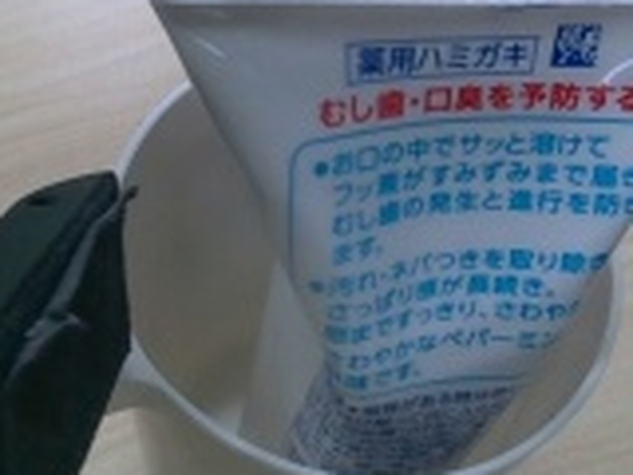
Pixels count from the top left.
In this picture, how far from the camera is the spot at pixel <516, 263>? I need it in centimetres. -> 7.7 centimetres.
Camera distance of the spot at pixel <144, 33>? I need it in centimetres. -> 27.2 centimetres or so.
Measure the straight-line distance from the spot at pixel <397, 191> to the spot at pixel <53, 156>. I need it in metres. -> I'd say 0.191 metres.
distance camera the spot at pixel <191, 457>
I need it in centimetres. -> The camera is 9.9 centimetres from the spot at pixel <191, 457>.
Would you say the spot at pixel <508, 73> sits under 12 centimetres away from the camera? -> yes
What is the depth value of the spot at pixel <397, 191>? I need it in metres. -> 0.071 metres.
